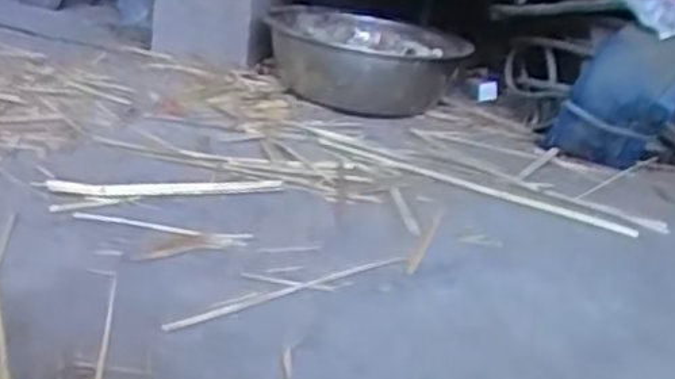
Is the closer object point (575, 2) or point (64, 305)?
point (64, 305)

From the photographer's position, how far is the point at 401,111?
1490 mm

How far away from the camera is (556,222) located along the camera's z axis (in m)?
1.089

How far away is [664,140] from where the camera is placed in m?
1.209

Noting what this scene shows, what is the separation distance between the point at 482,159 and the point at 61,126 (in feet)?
1.971

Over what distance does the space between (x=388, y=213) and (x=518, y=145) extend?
33.1 centimetres

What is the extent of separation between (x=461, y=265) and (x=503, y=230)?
0.367 feet

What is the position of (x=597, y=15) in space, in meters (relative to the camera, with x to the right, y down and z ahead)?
(0.388, -0.260, 1.232)

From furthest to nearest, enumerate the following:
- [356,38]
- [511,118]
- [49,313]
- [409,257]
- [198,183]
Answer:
[356,38] → [511,118] → [198,183] → [409,257] → [49,313]

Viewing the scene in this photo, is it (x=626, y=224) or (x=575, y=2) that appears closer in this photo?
(x=626, y=224)

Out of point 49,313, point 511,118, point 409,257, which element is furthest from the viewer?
point 511,118

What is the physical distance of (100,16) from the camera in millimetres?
1713

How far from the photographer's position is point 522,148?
1.294 metres

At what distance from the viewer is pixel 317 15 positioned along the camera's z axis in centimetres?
156.1

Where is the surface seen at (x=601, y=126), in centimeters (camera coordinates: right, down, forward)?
(39.0, -9.3, 122.0)

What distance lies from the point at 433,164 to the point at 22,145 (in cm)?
55.7

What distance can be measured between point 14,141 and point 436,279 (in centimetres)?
58.4

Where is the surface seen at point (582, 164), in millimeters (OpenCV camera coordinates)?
(369, -38, 1243)

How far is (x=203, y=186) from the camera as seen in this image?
1.065 metres

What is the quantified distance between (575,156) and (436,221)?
0.317 metres

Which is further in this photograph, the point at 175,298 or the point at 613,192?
the point at 613,192

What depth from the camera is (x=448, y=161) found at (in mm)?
1195

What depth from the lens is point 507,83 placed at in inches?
59.01
